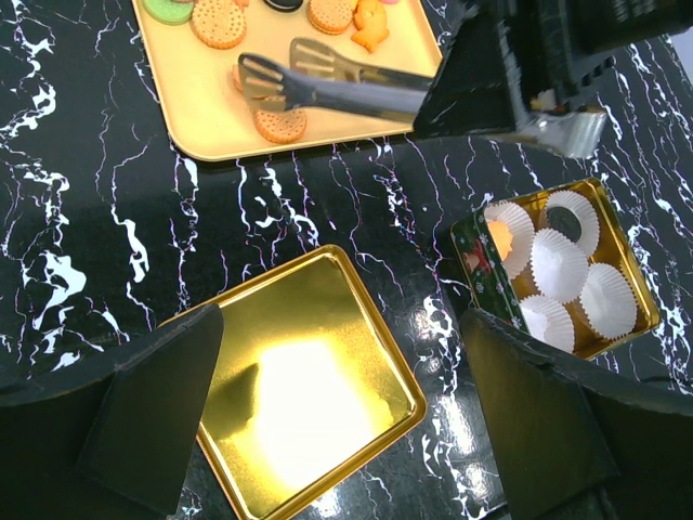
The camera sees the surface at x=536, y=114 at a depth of 8.6 in.
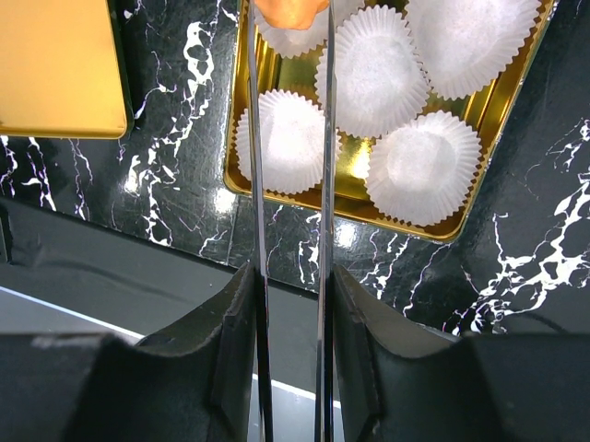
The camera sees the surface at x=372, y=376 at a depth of 2.4 in.
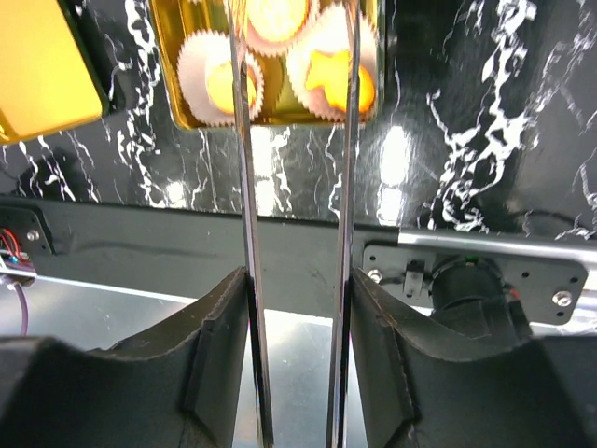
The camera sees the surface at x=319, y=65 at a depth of 11.0 in.
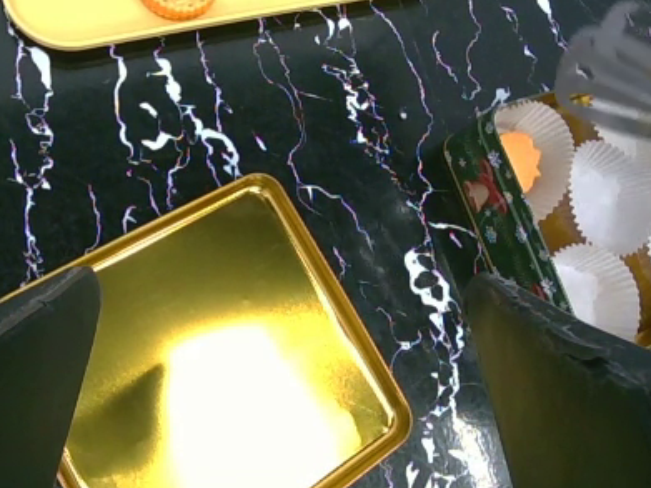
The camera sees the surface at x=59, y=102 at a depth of 13.9 in.
